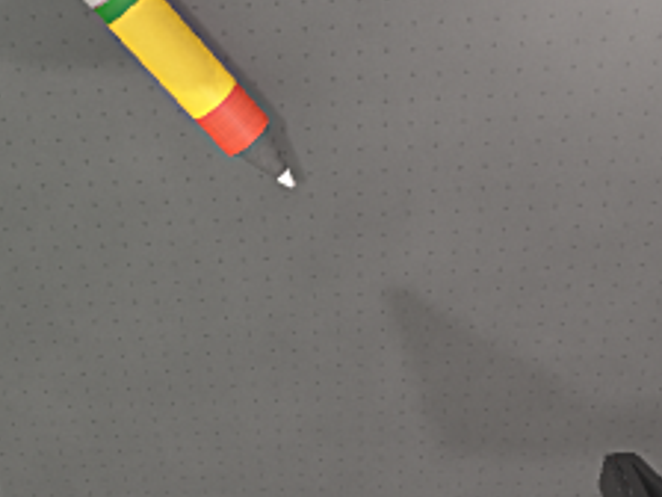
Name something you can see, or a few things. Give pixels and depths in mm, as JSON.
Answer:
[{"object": "marker", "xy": [178, 60], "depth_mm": 277}]

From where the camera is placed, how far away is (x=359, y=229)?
0.34 meters

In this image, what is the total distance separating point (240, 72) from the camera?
0.983ft

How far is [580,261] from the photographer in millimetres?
347

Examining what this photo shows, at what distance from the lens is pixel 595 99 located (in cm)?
31.2

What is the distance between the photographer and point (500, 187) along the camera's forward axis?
1.077 feet

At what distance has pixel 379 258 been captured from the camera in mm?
342
